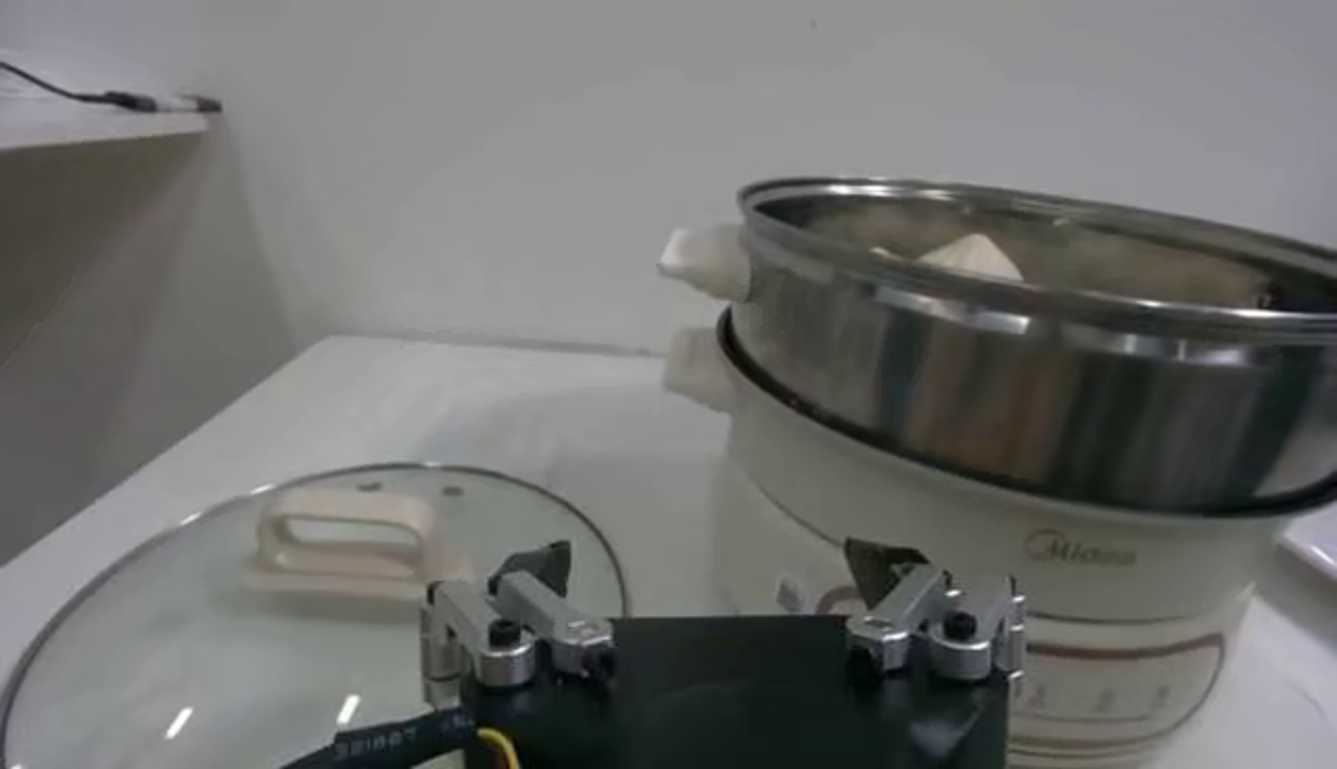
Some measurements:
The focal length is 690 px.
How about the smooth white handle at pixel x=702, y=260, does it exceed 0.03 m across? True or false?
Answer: True
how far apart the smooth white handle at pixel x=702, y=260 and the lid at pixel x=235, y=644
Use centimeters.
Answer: Roughly 30.0 cm.
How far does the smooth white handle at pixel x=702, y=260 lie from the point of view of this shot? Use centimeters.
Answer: About 32.7 cm from the camera.
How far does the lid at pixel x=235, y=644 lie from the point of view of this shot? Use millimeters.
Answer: Its depth is about 340 mm.
